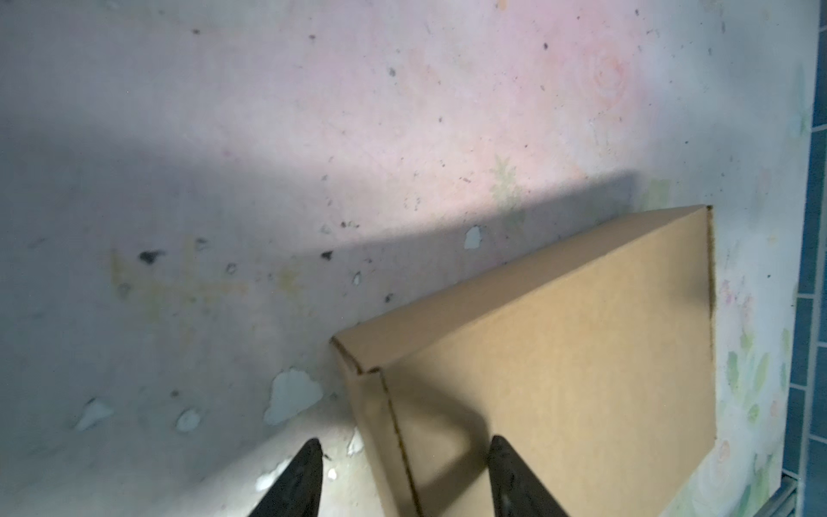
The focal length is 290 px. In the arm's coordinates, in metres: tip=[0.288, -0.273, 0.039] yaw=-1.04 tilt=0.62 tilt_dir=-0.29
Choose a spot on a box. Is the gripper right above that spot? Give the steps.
Box: at (558, 354)
Going straight down, the gripper lands at: (399, 451)
Offset right in the image ≈ 0.059 m
Offset up in the image ≈ 0.025 m
Image right, in the arm's axes = (cos(yaw), sin(yaw)) = (cos(-1.04), sin(-1.04)) = (0.506, -0.862)
Image up, in the arm's axes = (-sin(yaw), cos(yaw)) = (0.862, 0.506)
Move = offset right * image right + offset up * image up = 0.059 * (0.506, -0.862) + 0.025 * (0.862, 0.506) = (0.051, -0.038) m
Goal = tip + move = (0.288, -0.273) + (0.051, -0.038) = (0.339, -0.311) m
Length of the move = sqrt(0.051^2 + (-0.038)^2) = 0.064 m
Lined up (within 0.02 m)? 0.064 >= 0.02, so no
